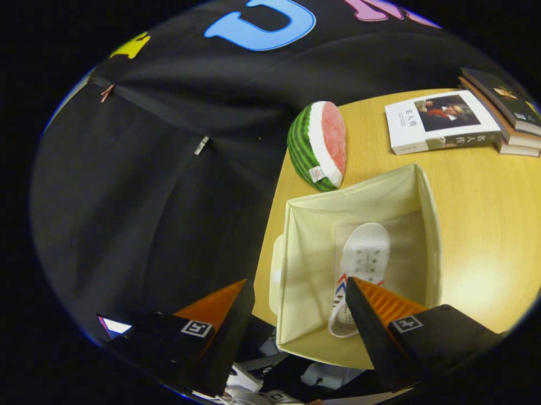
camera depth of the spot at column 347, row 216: 12.5 in
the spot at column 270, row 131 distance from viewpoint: 34.1 in
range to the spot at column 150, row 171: 28.1 in
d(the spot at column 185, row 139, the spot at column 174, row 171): 7.7 in
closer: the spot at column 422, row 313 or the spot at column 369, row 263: the spot at column 422, row 313
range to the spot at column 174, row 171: 31.2 in
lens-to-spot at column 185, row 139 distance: 32.3 in
